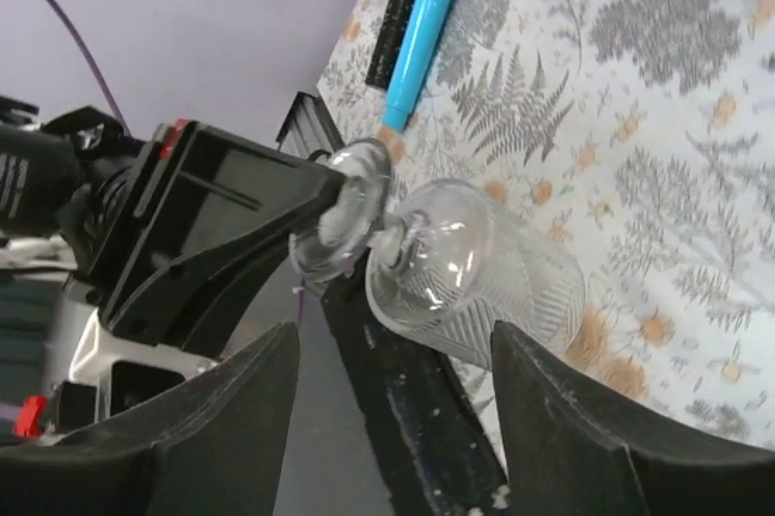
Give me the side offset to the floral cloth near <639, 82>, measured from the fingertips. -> 15.9 cm to the right
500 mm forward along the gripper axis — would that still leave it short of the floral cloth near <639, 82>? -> no
